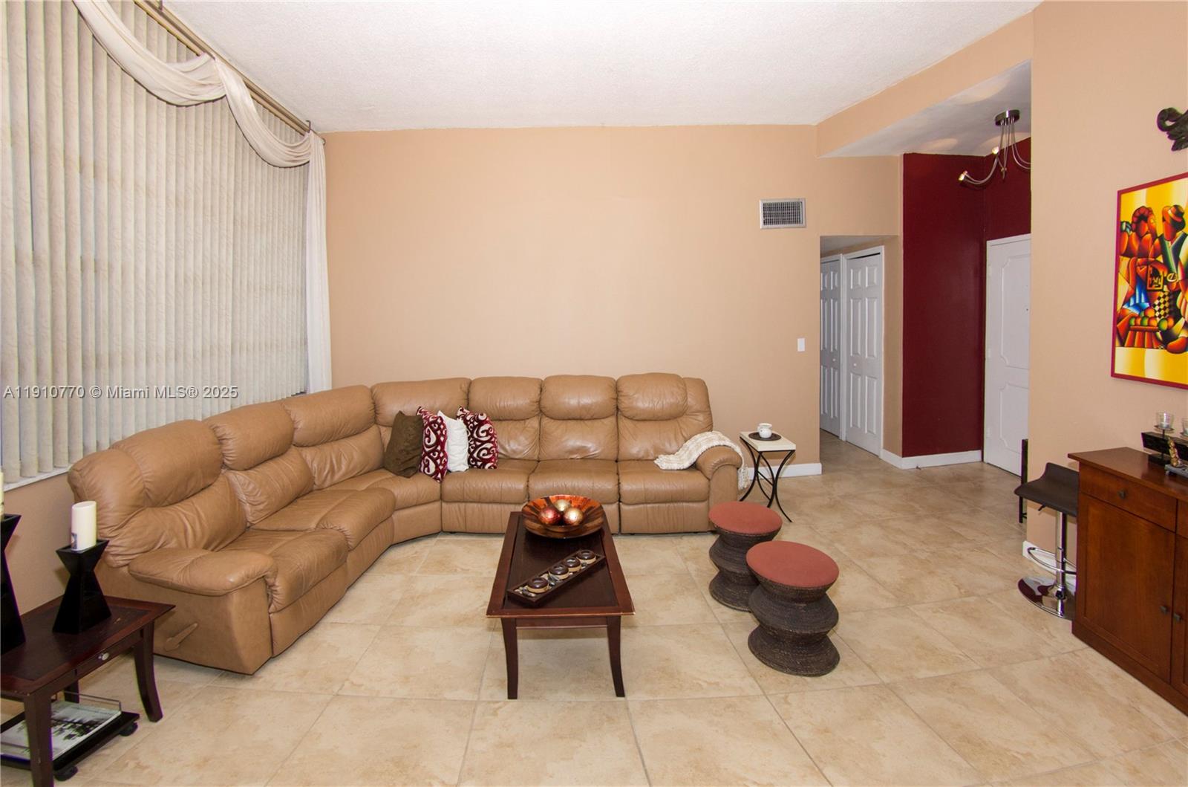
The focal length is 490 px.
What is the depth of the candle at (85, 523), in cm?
168.0
